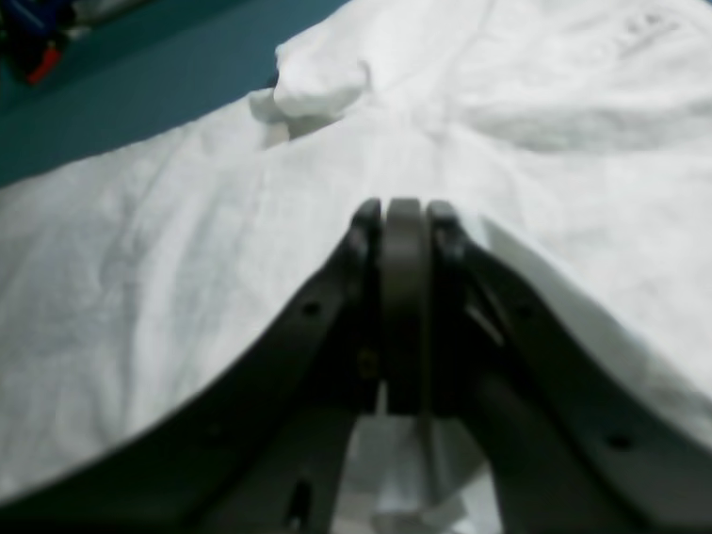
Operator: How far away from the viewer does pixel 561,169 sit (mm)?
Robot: about 244mm
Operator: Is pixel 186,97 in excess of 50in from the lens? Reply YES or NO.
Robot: NO
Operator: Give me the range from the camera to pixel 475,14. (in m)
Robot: about 0.335m
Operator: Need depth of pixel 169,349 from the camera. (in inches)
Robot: about 12.7in
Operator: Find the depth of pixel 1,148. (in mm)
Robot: about 646mm
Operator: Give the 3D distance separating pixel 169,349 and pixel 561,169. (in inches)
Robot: about 9.6in
